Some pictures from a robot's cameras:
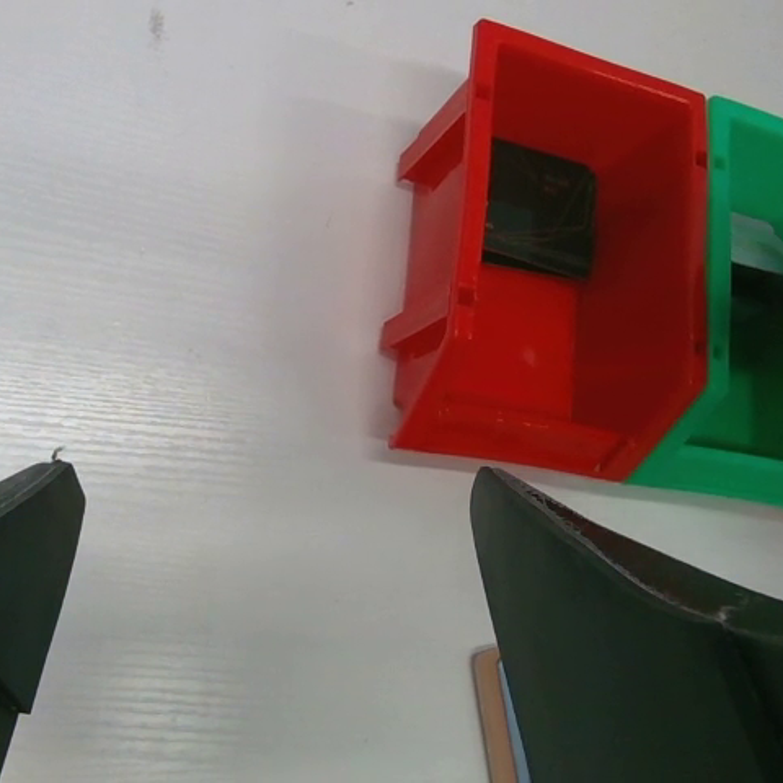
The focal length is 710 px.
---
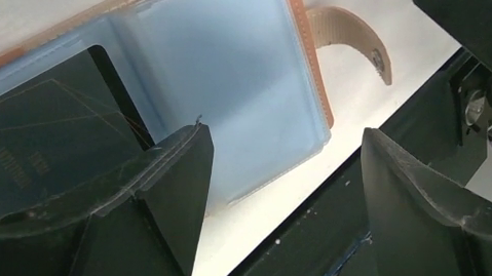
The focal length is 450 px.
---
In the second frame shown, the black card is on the left.
